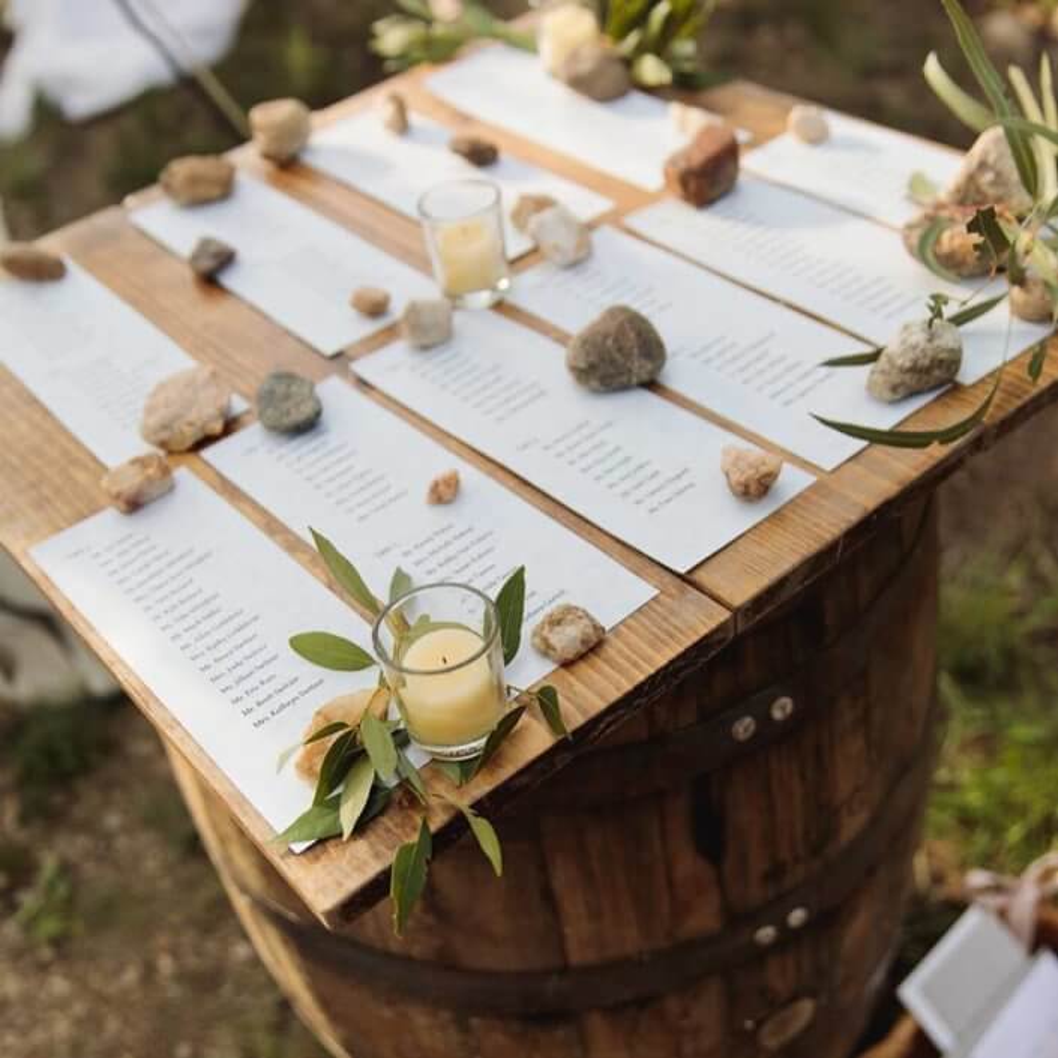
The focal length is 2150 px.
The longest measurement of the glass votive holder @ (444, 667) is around 7.3 cm.
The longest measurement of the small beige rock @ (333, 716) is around 4.9 cm.
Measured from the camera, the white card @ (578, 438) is 103.1 cm away.
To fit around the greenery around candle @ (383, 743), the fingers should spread 14.2 cm.
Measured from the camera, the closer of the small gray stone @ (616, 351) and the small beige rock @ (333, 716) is the small beige rock.
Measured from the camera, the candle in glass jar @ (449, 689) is 86.1 cm away.
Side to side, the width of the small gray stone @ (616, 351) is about 4.7 cm.
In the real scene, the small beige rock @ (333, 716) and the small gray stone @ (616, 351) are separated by 25.8 cm, point to point.
